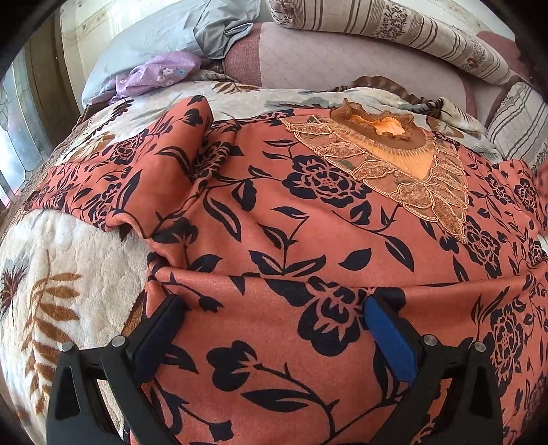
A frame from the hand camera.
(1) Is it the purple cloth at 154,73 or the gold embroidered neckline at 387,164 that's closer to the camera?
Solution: The gold embroidered neckline
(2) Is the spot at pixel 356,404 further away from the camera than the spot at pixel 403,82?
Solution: No
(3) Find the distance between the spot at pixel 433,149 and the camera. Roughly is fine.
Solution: 0.22 m
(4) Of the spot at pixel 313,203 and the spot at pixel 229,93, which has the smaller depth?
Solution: The spot at pixel 313,203
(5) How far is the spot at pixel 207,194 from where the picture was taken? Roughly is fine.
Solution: 0.15 m
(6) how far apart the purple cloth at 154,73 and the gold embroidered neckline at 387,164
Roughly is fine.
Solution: 0.51 m
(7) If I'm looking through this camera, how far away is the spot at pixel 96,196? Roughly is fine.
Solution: 0.16 m
